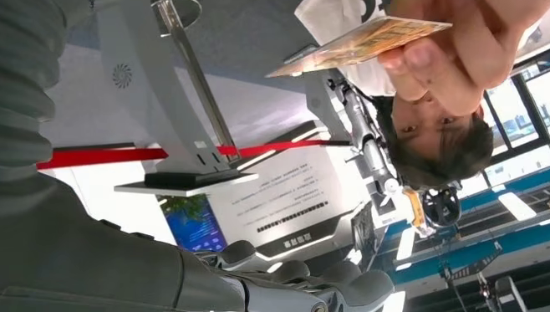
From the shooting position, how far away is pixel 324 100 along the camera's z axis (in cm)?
337.9

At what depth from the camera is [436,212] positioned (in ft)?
6.31

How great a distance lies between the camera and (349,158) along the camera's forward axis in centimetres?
705.2

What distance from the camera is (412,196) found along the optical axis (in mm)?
1898
